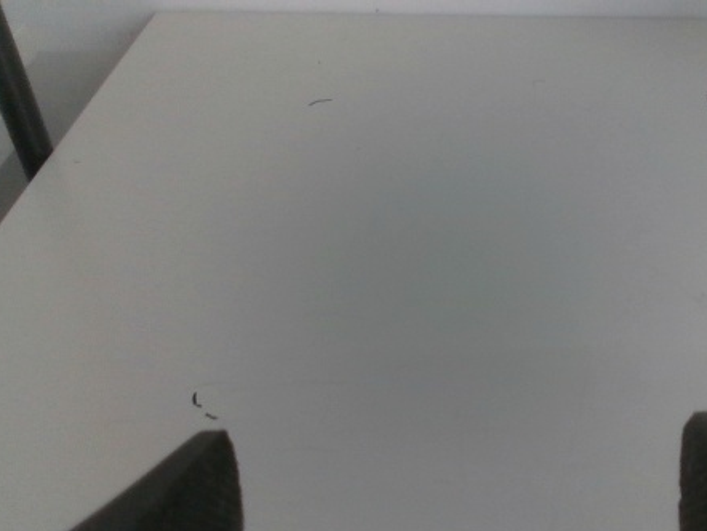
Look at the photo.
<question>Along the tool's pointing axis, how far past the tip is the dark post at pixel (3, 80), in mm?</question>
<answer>approx. 300 mm</answer>
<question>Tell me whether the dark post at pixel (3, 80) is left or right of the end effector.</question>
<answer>left</answer>
